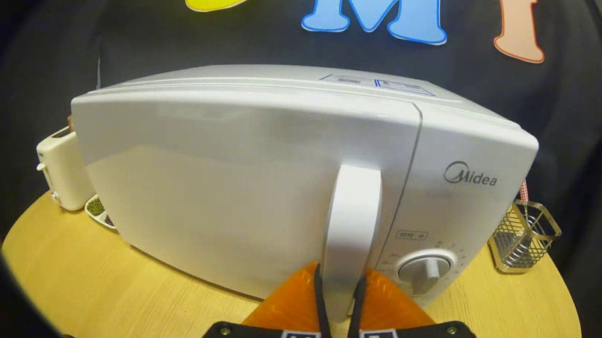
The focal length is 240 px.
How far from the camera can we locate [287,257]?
6.27 inches

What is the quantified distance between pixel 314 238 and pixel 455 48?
1.877 feet

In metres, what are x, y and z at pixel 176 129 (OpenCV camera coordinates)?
(-0.075, -0.027, 0.132)

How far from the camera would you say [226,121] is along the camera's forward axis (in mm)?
119

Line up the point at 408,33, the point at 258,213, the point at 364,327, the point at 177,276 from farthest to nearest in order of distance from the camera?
the point at 408,33 → the point at 177,276 → the point at 258,213 → the point at 364,327

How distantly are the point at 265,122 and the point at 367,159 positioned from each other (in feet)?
0.171

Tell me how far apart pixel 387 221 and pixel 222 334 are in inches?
4.07

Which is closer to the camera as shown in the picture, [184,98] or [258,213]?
[184,98]

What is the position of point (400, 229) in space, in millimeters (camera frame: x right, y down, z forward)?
(55, 39, 125)

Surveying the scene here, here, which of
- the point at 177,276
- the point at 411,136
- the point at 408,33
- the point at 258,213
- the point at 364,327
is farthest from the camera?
the point at 408,33

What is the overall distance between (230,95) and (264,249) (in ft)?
0.382

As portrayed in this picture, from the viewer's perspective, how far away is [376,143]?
0.344 feet

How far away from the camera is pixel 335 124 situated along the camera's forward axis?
0.347ft

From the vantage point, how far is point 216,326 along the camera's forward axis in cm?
7.0

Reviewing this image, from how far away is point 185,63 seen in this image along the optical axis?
0.587 meters

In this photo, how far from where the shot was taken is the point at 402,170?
0.108 metres

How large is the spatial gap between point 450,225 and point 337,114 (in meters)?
0.094

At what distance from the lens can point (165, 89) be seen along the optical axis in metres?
0.133

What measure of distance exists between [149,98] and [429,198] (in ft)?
0.589

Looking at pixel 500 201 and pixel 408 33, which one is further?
pixel 408 33

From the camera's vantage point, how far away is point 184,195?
15.9 centimetres

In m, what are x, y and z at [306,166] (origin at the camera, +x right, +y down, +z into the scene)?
(0.003, -0.001, 0.120)

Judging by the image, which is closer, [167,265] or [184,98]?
[184,98]
